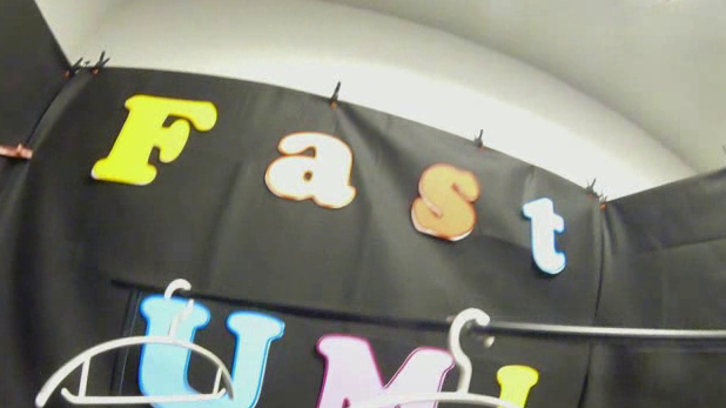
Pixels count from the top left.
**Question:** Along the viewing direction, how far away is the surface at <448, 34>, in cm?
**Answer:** 198.2cm

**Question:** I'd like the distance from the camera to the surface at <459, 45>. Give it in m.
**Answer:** 1.955m

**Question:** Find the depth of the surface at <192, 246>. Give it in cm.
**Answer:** 78.8cm

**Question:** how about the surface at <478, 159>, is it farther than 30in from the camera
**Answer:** yes

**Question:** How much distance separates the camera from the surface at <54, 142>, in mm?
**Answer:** 823mm

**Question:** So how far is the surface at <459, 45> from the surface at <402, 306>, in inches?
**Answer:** 70.5in

